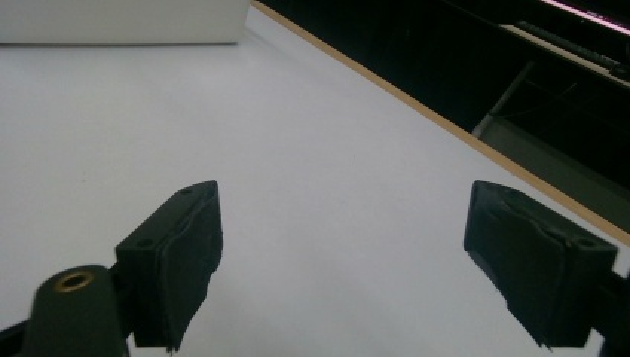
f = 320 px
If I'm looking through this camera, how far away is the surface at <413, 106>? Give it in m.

roughly 0.512 m

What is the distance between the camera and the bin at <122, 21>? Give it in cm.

roughly 30.3 cm

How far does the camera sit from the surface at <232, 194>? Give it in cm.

roughly 22.0 cm

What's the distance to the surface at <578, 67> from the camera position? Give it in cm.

roughly 88.3 cm

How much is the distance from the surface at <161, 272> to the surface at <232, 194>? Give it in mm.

roughly 159 mm

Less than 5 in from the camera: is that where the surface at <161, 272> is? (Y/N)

Y

